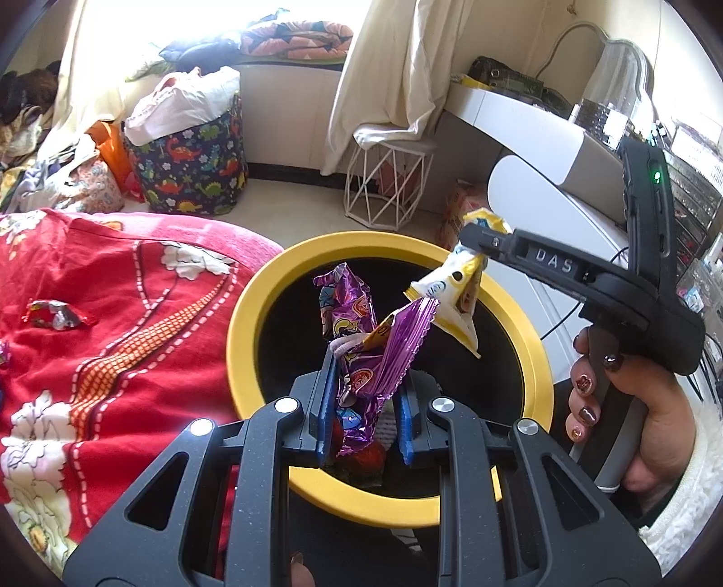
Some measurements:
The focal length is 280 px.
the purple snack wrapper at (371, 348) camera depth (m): 0.100
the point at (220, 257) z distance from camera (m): 0.250
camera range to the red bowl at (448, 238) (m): Not in this picture.
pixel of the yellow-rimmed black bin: (253, 316)
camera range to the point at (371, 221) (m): 1.244
